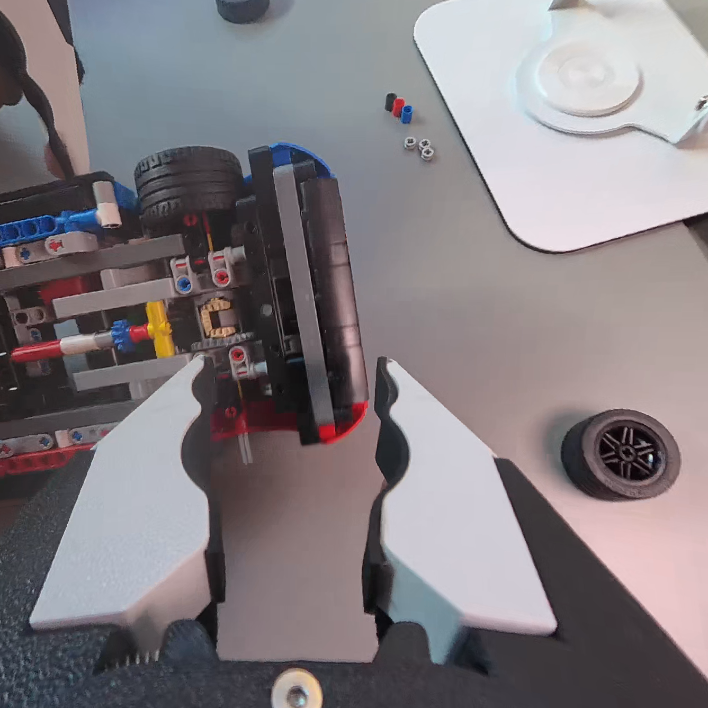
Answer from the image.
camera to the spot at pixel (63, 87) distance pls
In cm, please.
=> roughly 18.7 cm
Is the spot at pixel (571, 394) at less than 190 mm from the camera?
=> no
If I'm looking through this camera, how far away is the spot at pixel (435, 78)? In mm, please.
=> roughly 336 mm
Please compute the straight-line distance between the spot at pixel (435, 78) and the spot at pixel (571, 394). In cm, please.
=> roughly 24.0 cm
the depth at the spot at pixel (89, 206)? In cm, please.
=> roughly 16.5 cm
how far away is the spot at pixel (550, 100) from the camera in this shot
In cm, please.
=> roughly 31.5 cm
